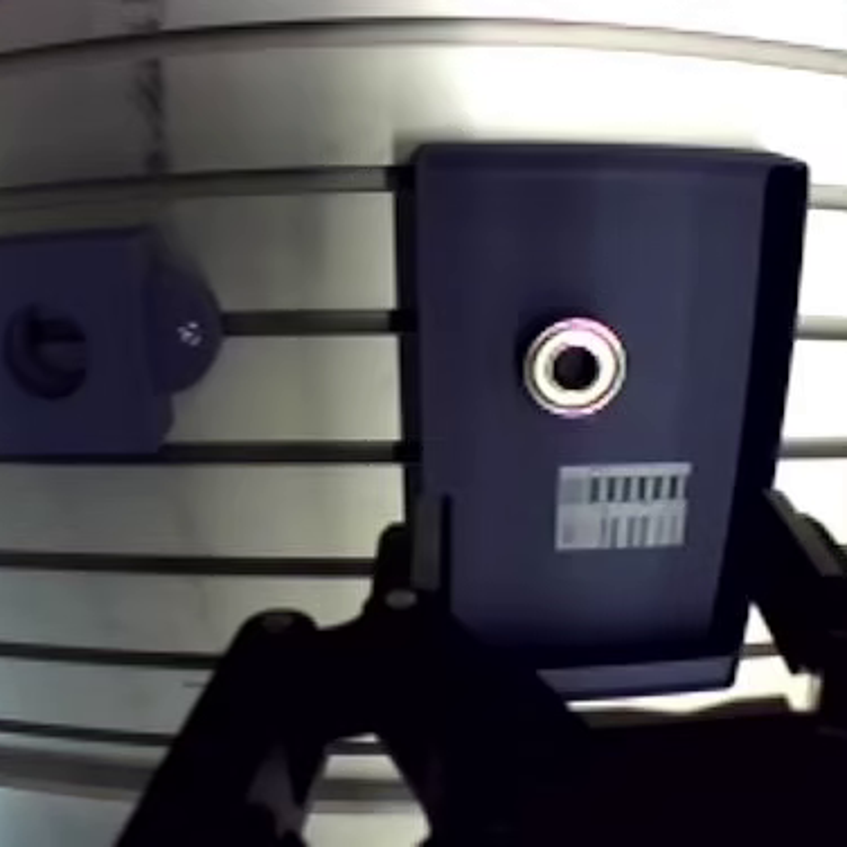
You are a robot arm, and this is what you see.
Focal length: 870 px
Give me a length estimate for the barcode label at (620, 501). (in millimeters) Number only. 50
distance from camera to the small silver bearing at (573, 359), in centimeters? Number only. 29.7
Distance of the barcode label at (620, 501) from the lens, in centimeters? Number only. 32.2
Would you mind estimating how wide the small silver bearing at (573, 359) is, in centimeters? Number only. 3.5
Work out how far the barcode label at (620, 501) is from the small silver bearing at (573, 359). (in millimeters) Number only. 61
